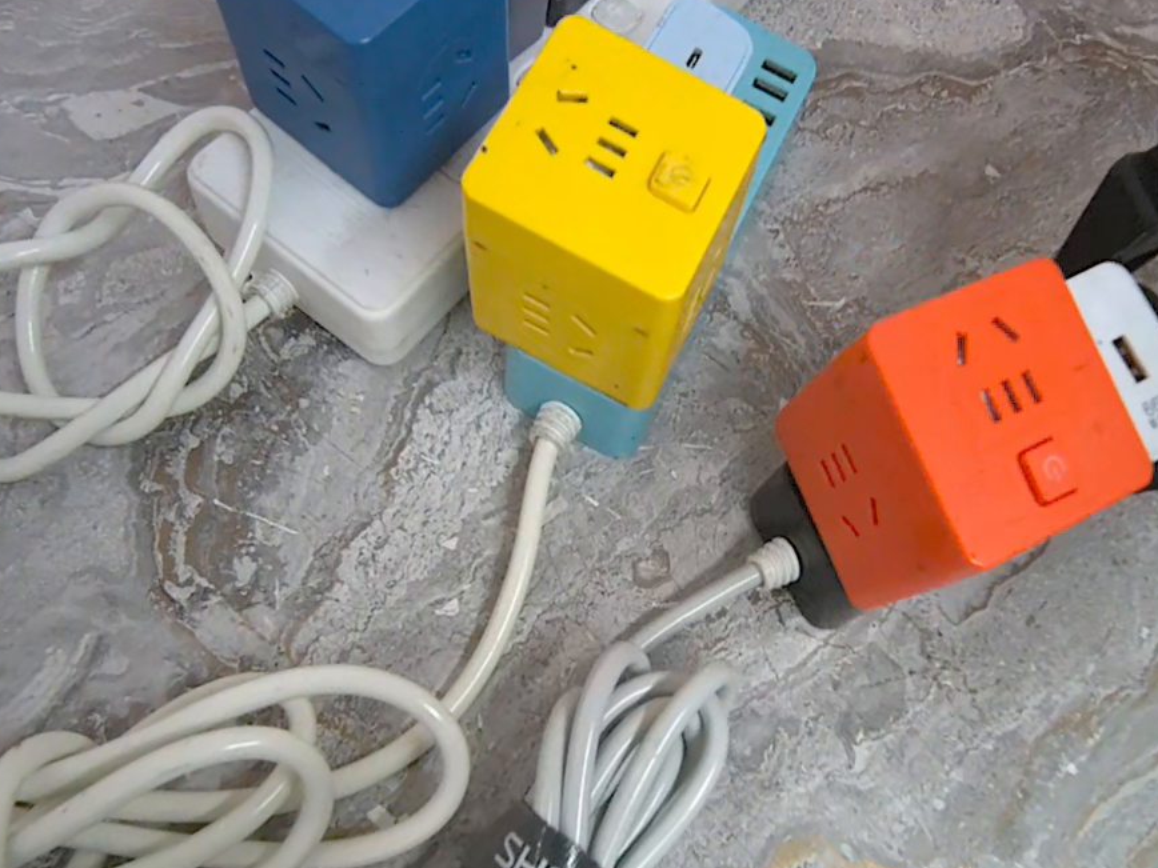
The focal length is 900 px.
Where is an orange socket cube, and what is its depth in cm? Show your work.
Pixel: (955, 439)
Edges: (899, 314), (1012, 557)
Apparent size = sqrt((1012 - 899)**2 + (557 - 314)**2) = 268 px
True size ~ 6.0 cm
Distance from the camera = focal length * true size / apparent size = 900 * 6.0 / 268 = 20.1 cm
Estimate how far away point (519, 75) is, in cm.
29.7
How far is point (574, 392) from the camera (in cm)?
26.9
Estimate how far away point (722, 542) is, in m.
0.288
